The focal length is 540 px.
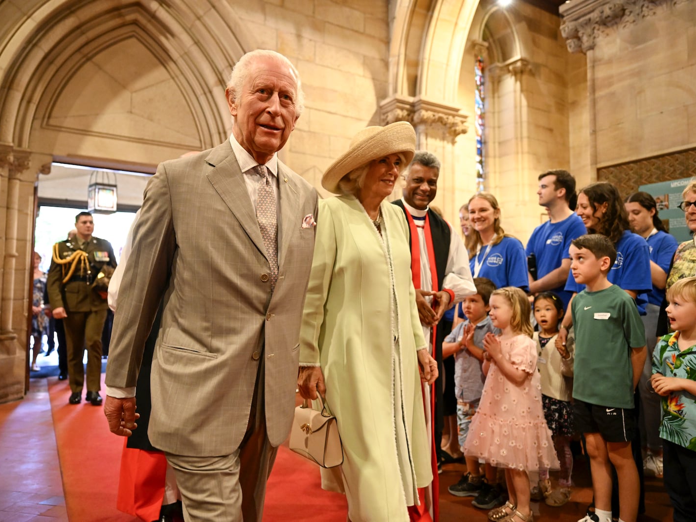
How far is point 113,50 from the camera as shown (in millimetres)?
6782

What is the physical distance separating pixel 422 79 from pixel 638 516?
624 centimetres

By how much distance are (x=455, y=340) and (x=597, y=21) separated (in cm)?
349

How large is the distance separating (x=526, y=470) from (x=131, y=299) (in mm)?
2282

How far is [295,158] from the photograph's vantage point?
714 centimetres

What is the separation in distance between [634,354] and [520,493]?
3.16 feet

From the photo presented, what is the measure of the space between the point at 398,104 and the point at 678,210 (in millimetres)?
4054

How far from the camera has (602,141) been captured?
204 inches

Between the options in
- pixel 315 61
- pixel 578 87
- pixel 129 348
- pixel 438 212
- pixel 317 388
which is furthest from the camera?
pixel 578 87

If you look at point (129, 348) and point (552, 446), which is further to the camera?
point (552, 446)

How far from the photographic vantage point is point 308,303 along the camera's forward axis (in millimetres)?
2163

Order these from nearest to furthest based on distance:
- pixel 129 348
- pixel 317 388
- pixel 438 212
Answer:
pixel 129 348 < pixel 317 388 < pixel 438 212

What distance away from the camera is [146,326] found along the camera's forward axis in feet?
5.46

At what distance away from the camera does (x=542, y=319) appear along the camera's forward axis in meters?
3.51

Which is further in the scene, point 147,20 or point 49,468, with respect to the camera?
point 147,20

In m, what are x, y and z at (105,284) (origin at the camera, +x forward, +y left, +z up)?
(5.91, 2.64, -0.26)

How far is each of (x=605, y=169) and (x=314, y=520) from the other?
4.16m

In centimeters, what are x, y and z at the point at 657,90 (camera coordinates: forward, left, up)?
(475, -277, 152)

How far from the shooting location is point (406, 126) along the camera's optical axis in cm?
231

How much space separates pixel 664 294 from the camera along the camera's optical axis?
3.79m

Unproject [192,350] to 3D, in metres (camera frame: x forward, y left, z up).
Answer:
(1.58, 0.45, -0.26)

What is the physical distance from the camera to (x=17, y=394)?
19.7 ft

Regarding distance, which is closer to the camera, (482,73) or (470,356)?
(470,356)
